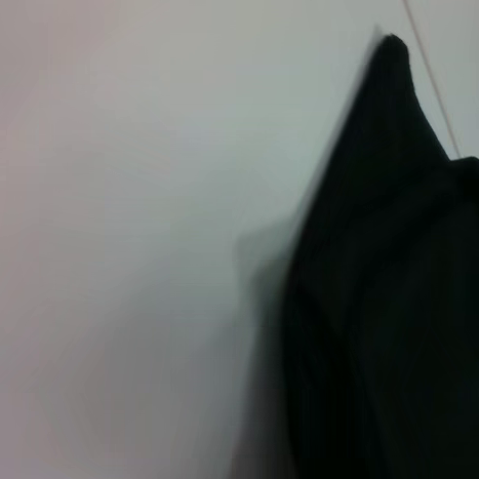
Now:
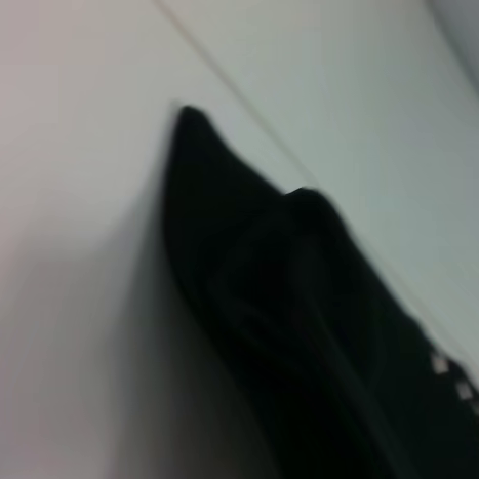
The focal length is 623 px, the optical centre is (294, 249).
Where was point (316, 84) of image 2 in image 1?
[470, 17]
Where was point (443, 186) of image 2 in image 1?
out of view
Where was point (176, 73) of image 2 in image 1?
out of view
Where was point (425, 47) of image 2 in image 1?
out of view
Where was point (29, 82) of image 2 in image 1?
out of view
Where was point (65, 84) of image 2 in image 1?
out of view
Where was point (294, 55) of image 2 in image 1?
out of view
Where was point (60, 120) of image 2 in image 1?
out of view
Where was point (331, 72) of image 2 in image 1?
out of view
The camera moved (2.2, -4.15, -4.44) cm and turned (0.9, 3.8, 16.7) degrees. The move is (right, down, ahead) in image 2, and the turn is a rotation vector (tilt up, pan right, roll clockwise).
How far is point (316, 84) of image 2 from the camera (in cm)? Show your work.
Same point in image 1: (470, 17)
Lens distortion: small
Without the rotation = (470, 17) rotated by (-0.9, -3.8, -16.7) degrees = (355, -3)
Parallax in y = -3 - 84 = -87 px
Pixels from centre = -3 - 249 = -252 px
Depth = (focal length * move down - pixels from centre * move ahead) / parallax = (623 * (-4.15) - (-252) * (-4.44)) / (-87) = (-2585.45 - 1118.88) / (-87) = -3704.33 / (-87) = 42.6 cm
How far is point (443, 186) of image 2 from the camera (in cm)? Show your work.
Same point in image 1: out of view, so can't triangulate
Depth ~ 61.1 cm
